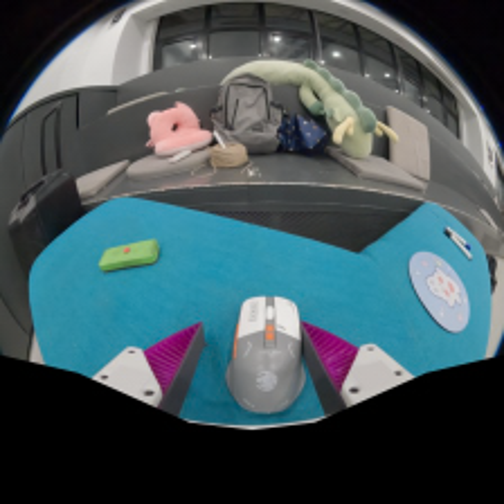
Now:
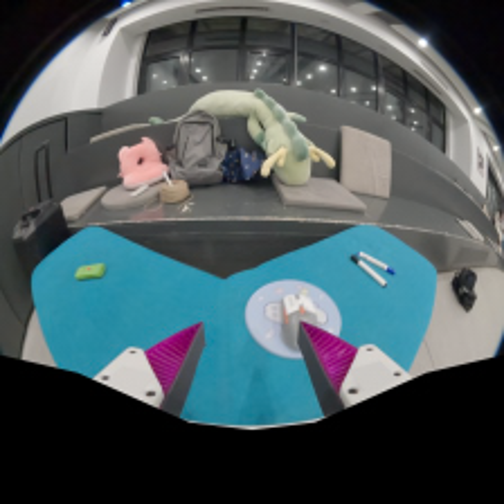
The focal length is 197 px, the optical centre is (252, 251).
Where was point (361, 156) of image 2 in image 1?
[406, 137]
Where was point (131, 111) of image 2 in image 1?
[152, 85]
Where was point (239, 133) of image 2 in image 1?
[291, 102]
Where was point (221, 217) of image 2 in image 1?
[305, 182]
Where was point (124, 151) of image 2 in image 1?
[155, 116]
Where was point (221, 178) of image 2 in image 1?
[277, 147]
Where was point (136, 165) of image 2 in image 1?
[170, 131]
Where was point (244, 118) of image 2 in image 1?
[295, 86]
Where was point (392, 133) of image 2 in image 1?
[419, 119]
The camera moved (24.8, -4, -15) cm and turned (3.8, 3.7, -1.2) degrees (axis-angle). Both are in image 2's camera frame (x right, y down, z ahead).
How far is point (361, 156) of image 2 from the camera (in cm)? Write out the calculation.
Same point in image 1: (406, 137)
Lens distortion: too large to triangulate
Depth: about 106.8 cm
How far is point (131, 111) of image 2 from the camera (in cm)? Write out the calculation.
Same point in image 1: (152, 85)
Lens distortion: too large to triangulate
Depth: about 118.5 cm
